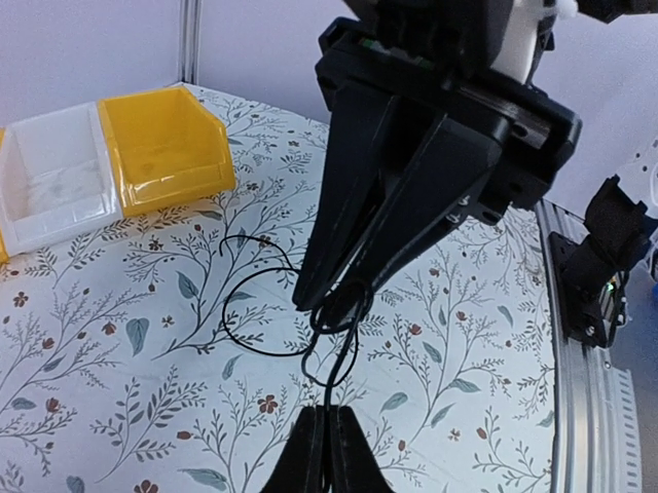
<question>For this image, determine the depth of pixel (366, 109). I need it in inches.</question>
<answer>4.2in.</answer>
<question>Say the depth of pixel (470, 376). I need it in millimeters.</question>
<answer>269mm.</answer>
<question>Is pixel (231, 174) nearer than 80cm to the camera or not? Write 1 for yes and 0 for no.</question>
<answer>1</answer>
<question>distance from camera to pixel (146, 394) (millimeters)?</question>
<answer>207mm.</answer>
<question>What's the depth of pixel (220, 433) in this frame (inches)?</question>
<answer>7.9in.</answer>
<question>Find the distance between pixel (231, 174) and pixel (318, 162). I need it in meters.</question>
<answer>0.151m.</answer>
